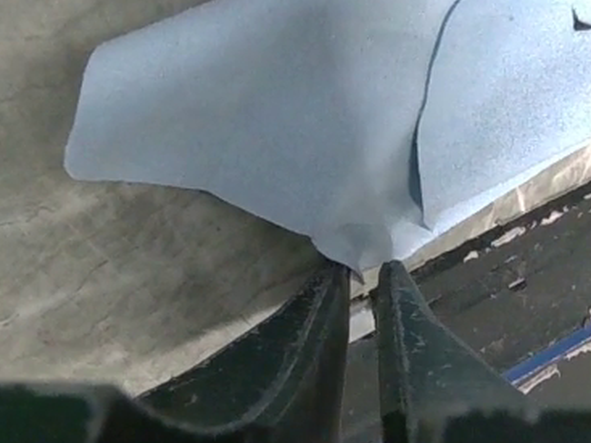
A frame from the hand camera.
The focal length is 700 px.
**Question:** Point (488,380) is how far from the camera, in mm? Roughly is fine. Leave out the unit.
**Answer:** 82

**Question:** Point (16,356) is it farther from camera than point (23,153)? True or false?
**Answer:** true

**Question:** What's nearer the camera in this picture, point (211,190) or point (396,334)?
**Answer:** point (396,334)

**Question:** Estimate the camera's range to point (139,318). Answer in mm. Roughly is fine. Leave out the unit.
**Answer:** 138

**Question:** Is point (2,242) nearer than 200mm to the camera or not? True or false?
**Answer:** true

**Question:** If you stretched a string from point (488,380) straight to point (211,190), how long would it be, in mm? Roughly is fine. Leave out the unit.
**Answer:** 59

